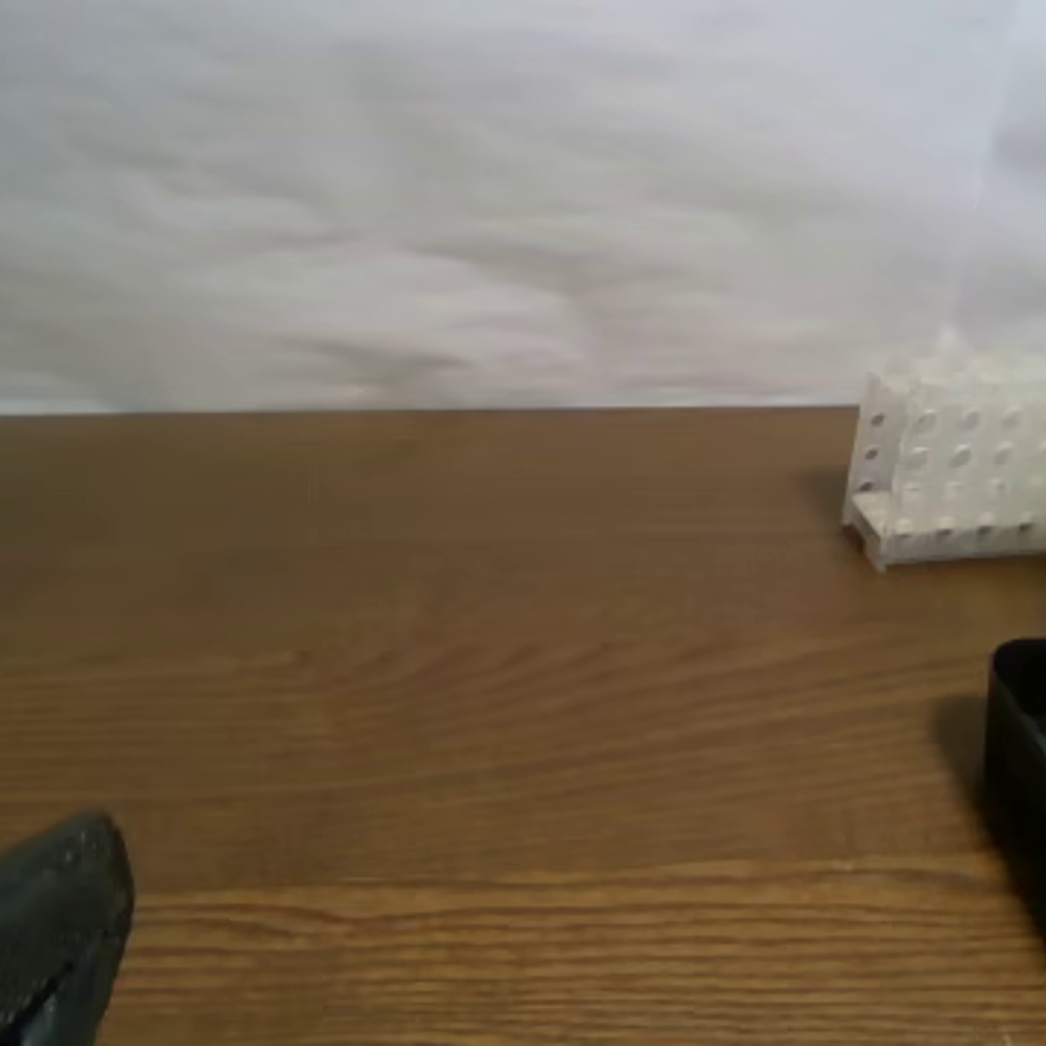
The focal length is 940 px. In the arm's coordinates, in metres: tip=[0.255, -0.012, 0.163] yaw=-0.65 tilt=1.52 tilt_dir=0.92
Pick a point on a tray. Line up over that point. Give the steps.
Tray: at (1038, 762)
Where the gripper would land: below the image
Offset right in the image ≈ 0.144 m
Offset up in the image ≈ 0.163 m
Image right, in the arm's axes = (cos(yaw), sin(yaw)) = (cos(-0.65), sin(-0.65)) = (0.796, -0.605)
Image up, in the arm's axes = (-sin(yaw), cos(yaw)) = (0.605, 0.796)
Move = offset right × image right + offset up × image up = 0.144 × (0.796, -0.605) + 0.163 × (0.605, 0.796) = (0.213, 0.043) m
New position = tip + move = (0.255, -0.012) + (0.213, 0.043) = (0.468, 0.031) m
Distance to move = √(0.213² + 0.043²) = 0.217 m
Already lined up (within 0.02 m)? 0.217 ≥ 0.02, so no
